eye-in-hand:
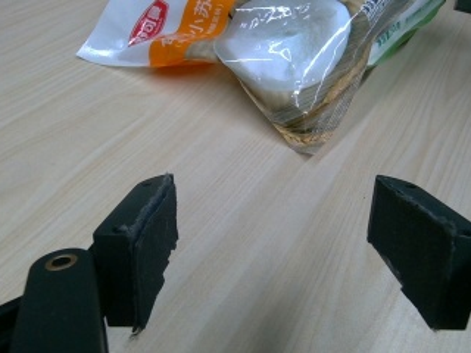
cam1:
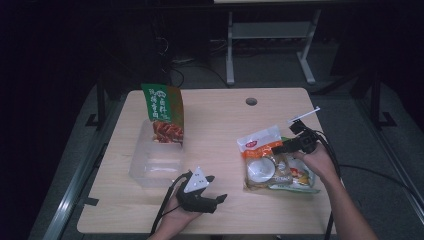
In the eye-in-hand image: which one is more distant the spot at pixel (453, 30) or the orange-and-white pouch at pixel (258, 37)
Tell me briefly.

The spot at pixel (453, 30) is farther.

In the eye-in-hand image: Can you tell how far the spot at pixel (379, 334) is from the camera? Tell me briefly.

12.9 centimeters, roughly.

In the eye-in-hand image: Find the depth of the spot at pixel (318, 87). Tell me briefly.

I'd estimate 18.7 centimeters.

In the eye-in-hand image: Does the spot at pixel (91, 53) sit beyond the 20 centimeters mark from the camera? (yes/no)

yes

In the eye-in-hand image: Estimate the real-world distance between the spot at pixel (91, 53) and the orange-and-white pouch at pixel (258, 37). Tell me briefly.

Roughly 13.4 centimeters in a straight line.

